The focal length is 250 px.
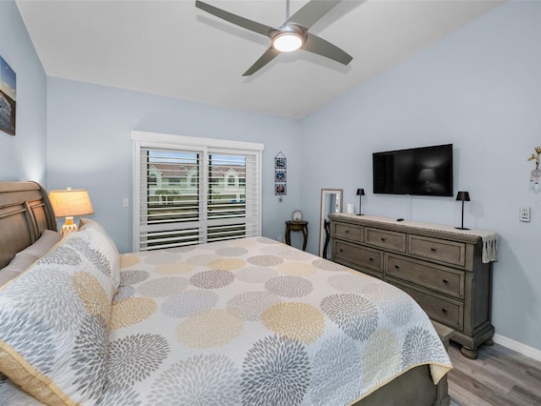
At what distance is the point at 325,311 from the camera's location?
4.10 feet

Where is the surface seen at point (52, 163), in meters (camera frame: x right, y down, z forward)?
(-2.49, -0.45, 2.82)

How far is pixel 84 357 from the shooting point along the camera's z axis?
74 cm

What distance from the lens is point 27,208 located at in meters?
1.51

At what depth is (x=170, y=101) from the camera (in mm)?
3496

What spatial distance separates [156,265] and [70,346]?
1240mm

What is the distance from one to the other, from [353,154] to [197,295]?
3.10 m

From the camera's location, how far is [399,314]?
1.35 m

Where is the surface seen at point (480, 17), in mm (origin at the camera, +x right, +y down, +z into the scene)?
(1971, -1740, 2413)

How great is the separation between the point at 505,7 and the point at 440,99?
81 cm

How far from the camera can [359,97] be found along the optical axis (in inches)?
142

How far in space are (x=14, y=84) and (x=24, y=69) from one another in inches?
15.9

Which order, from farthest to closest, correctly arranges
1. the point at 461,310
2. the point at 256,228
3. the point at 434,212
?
1. the point at 256,228
2. the point at 434,212
3. the point at 461,310

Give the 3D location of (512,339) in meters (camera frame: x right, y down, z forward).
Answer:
(2.12, 1.20, 2.25)

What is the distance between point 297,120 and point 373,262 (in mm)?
2938

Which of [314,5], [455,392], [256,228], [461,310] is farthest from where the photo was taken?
[256,228]

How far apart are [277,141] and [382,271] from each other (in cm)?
274

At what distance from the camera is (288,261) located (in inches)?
80.0

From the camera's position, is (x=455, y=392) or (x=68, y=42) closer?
(x=455, y=392)

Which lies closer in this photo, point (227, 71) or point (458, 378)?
point (458, 378)

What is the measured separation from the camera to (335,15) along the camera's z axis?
7.54 ft

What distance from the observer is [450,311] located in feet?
7.45

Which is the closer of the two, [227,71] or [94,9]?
[94,9]
